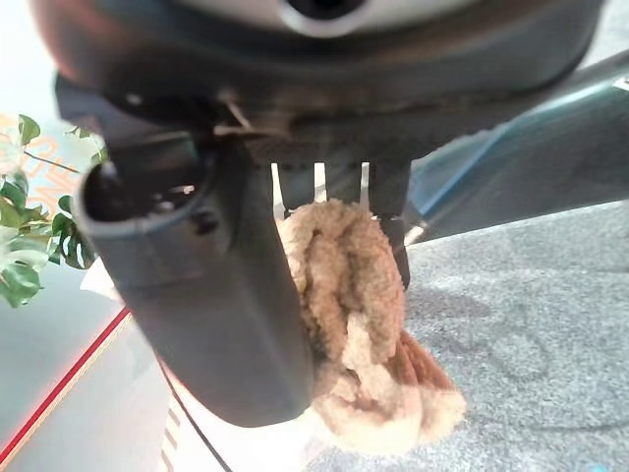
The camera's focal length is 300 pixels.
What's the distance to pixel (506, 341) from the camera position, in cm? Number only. 42.3
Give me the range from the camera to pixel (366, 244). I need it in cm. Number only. 9.1
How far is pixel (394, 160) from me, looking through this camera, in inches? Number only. 3.2
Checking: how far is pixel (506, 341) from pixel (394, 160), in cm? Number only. 45.2
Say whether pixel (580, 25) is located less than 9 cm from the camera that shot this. Yes.
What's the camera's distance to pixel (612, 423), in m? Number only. 0.309
